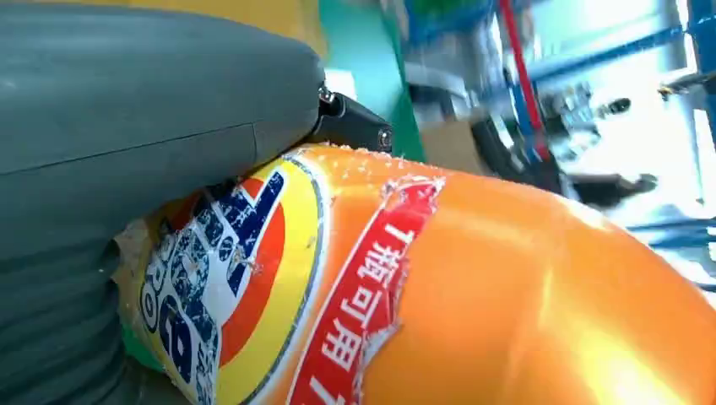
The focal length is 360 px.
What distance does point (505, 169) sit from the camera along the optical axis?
71.5 centimetres
